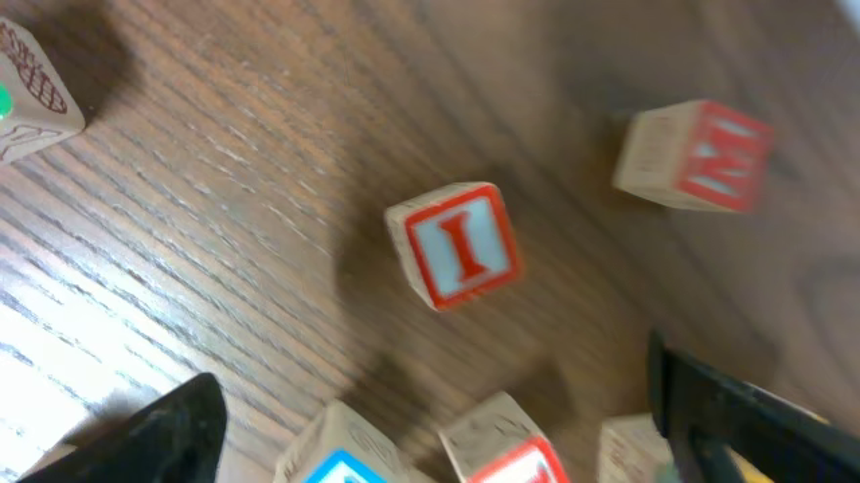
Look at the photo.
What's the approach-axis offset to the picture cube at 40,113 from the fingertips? 37 mm.
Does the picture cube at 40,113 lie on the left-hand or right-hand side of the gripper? My answer: left.
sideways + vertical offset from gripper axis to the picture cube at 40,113 Shift 95 mm left and 55 mm up.
